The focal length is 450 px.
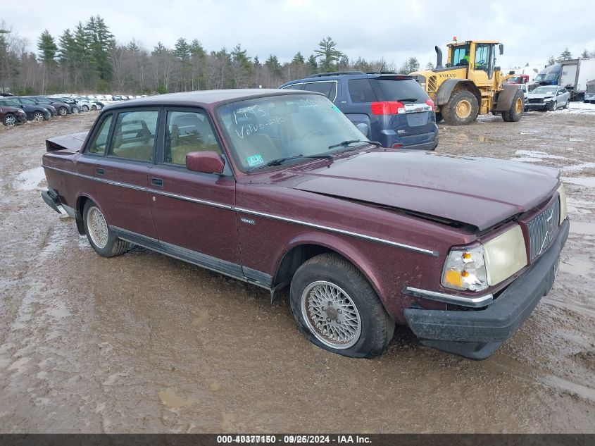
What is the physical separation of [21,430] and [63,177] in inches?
138

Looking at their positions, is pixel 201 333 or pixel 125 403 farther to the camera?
pixel 201 333

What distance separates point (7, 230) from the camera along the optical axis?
6309 millimetres

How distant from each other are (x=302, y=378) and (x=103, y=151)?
3.27 metres

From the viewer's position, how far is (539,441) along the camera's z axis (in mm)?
2293

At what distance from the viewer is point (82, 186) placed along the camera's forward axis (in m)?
4.98

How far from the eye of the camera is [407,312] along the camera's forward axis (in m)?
2.54

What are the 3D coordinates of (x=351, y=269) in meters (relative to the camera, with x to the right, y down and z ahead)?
(0.34, 0.29, 2.83)

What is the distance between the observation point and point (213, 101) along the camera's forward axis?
12.0 ft

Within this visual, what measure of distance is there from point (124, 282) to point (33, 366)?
55.1 inches

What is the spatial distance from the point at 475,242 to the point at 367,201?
675 millimetres

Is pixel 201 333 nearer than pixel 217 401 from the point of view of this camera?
No

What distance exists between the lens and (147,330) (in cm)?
356

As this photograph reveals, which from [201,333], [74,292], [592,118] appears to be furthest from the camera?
[592,118]

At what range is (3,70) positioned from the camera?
6431 centimetres

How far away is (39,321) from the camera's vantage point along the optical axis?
12.3ft

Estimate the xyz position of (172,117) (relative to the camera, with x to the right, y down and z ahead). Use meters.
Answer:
(-1.09, -0.93, 3.93)

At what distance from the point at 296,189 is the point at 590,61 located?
40.5m

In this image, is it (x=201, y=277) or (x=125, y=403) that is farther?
(x=201, y=277)

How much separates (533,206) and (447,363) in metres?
1.16

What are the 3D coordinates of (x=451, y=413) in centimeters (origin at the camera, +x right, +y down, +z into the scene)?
(86, 107, 252)

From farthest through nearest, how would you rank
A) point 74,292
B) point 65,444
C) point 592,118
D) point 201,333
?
point 592,118 > point 74,292 > point 201,333 > point 65,444

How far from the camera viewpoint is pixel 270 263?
3.26 m
